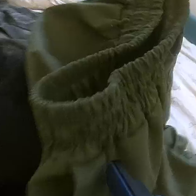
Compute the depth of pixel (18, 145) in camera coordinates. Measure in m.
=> 0.142
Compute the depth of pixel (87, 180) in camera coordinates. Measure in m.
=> 0.104
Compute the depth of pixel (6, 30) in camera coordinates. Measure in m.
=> 0.370
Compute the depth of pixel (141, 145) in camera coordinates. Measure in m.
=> 0.111
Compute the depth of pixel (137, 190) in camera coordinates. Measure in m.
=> 0.079
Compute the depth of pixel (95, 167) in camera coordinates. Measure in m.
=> 0.108
